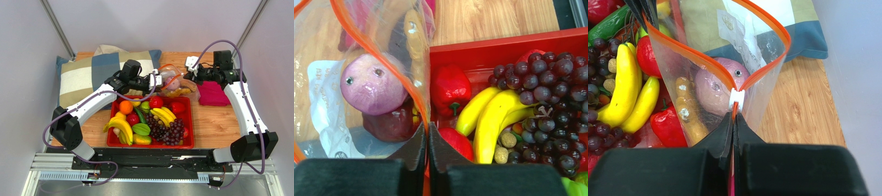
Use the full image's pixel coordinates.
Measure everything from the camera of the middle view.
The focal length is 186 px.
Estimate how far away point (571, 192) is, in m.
0.227
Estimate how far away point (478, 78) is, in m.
0.377
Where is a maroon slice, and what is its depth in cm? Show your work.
Pixel: (389, 123)
Opposite edges: (369, 132), (413, 117)
Apparent size = √((413 - 369)² + (132 - 117)²) = 46 px
True size ≈ 6.3 cm
Distance from the camera = focal length · true size / apparent size = 186 · 6.3 / 46 = 25.5 cm
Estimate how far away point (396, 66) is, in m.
0.126
